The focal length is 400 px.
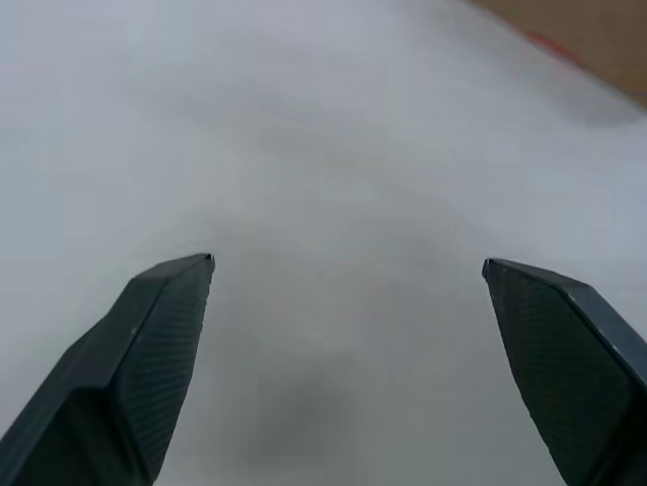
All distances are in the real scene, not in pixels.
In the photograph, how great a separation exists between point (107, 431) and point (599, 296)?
84 millimetres

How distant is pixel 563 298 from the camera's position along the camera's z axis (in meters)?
0.07

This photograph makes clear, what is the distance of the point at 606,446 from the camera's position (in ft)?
0.20

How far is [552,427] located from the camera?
0.07 meters

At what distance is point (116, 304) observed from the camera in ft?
0.22

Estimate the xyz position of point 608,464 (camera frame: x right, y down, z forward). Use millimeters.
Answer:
(44, 34, 61)

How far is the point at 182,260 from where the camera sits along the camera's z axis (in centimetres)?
8.9

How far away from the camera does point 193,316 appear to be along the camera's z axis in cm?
8.5

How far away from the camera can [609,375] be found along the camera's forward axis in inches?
2.41

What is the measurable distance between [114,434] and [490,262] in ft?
0.29

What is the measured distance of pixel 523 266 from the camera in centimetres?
9.2

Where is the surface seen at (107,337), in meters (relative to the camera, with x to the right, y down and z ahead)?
(-0.033, 0.015, 0.061)

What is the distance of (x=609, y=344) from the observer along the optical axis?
0.06m

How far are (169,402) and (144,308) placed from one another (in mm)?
20

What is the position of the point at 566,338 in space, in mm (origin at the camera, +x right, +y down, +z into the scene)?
(42, 16, 68)

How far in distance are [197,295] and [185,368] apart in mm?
16
